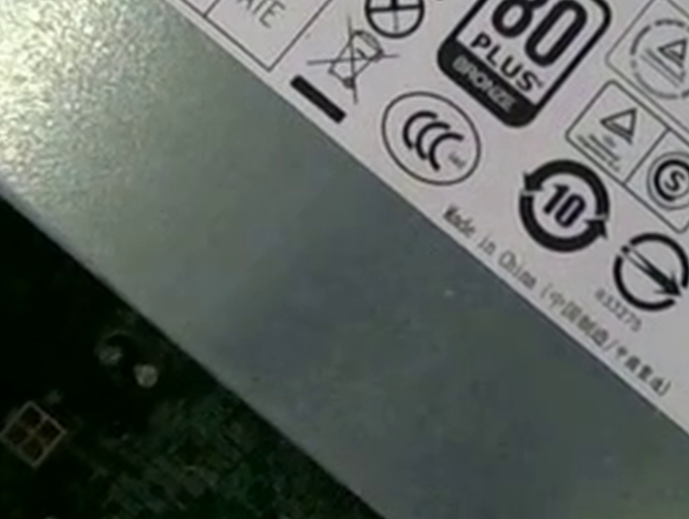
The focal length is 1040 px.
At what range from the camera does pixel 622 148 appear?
0.258ft

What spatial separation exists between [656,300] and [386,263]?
21 millimetres

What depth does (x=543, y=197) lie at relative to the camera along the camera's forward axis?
78 mm

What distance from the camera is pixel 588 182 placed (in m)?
0.08

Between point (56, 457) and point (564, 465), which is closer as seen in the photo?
point (564, 465)

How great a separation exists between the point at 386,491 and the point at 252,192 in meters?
0.02

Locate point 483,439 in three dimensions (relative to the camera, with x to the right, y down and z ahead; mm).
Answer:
(10, 13, 77)

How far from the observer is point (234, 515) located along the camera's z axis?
0.22 m

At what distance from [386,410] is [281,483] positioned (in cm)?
14.6

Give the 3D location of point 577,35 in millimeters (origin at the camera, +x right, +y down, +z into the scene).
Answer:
(18, -17, 79)

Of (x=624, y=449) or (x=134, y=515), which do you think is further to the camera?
(x=134, y=515)

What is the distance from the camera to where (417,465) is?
0.08 meters

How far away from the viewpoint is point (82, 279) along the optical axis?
218mm

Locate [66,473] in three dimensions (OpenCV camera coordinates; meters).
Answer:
(-0.058, 0.044, 0.215)

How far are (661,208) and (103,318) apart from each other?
0.16 m

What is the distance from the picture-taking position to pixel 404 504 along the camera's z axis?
0.08 metres

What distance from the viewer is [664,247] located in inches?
3.09

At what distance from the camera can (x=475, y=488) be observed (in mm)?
77

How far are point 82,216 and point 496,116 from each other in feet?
0.10
